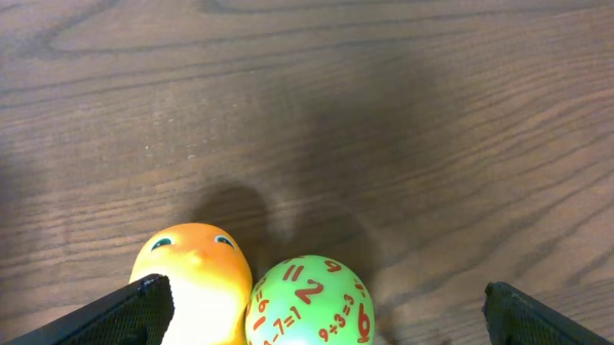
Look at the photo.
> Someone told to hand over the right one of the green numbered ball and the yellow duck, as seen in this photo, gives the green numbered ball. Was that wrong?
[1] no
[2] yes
1
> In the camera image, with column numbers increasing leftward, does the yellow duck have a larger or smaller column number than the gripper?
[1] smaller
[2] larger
2
